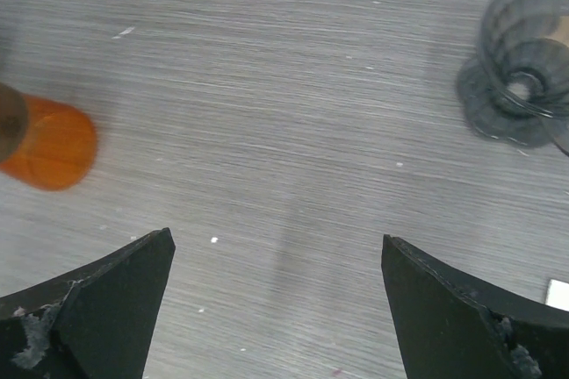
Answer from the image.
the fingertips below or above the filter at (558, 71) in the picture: Below.
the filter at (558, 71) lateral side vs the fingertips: Right.
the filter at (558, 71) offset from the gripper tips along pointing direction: 17.0 cm.
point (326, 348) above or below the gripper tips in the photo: Below.
